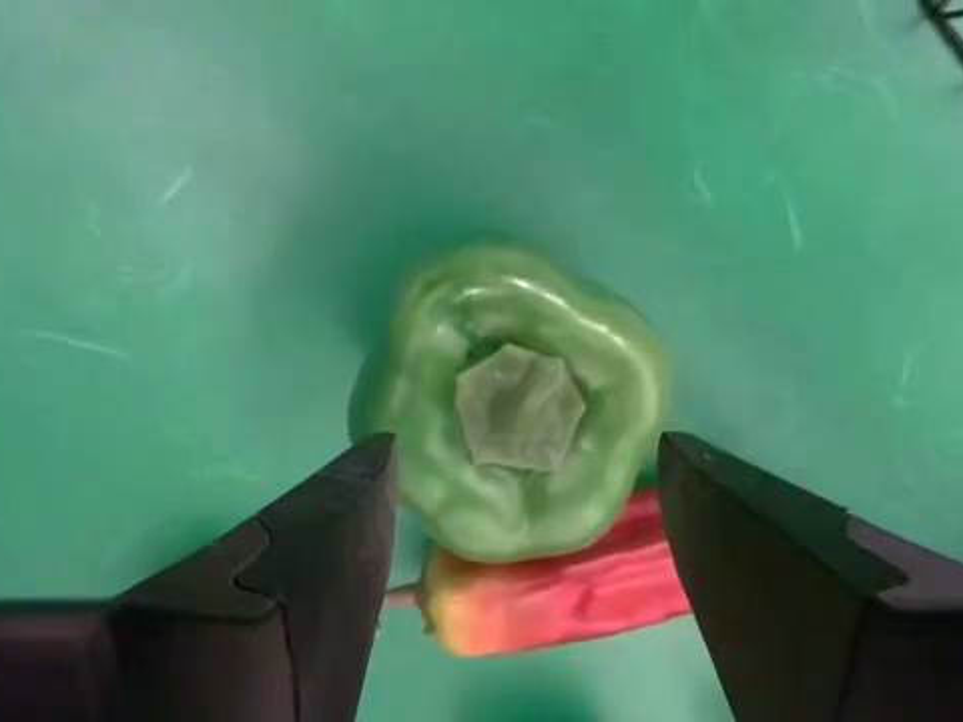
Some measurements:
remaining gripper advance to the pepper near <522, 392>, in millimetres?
39 mm more.
